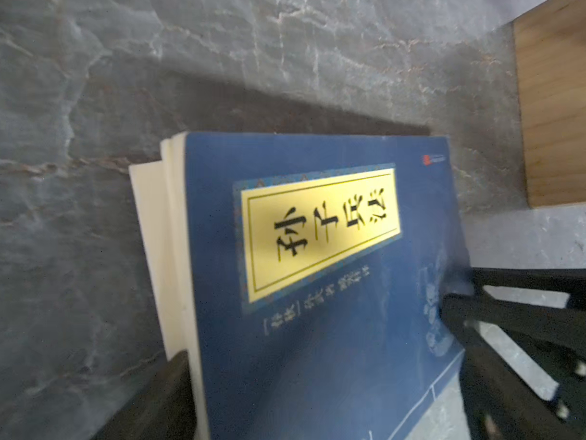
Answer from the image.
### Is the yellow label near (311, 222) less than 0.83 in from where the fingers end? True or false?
False

